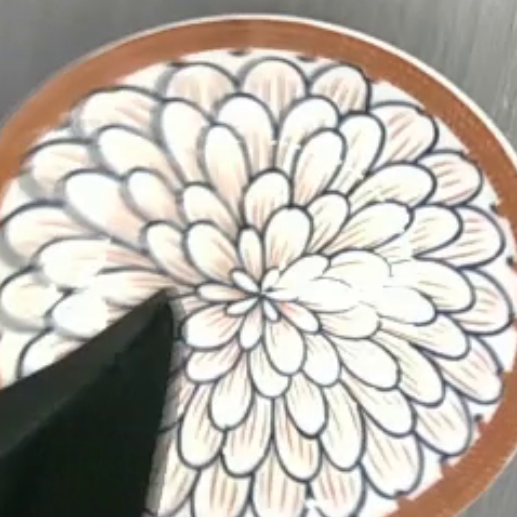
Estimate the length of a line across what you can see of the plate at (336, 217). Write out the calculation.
Real size ≈ 20.1 cm
Edges: (39, 91), (488, 484)
Apparent size = √((488 − 39)² + (484 − 91)²) = 597 px
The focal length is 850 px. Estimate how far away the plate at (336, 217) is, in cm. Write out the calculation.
Depth = focal length × real size ÷ apparent size = 850 × 20.1 ÷ 597 = 28.6 cm
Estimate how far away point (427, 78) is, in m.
0.26
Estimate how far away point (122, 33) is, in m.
0.28
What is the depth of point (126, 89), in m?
0.26
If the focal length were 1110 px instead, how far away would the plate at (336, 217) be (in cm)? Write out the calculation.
Depth = focal length × real size ÷ apparent size = 1110 × 20.1 ÷ 597 = 37.4 cm
